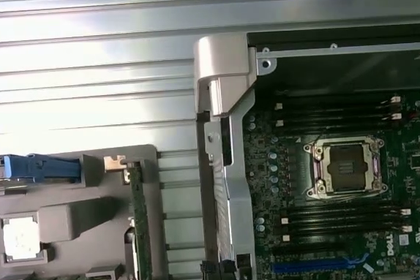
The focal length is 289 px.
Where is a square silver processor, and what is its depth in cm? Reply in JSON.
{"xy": [22, 238], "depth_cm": 34.7}
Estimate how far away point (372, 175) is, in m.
0.352
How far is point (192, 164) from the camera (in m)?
0.373
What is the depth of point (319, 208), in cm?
35.4
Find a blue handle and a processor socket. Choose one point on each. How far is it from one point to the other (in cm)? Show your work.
Blue handle: at (40, 168), depth ≈ 24.2 cm
Processor socket: at (348, 167), depth ≈ 35.5 cm
Difference across the image ≈ 31.9 cm
Depth difference = 35.5 - 24.2 = 11.3 cm
Straight-line distance = √(difference across the image² + depth difference²) = √(31.9² + 11.3²) = 33.8 cm
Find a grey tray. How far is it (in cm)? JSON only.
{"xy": [74, 191], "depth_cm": 36.1}
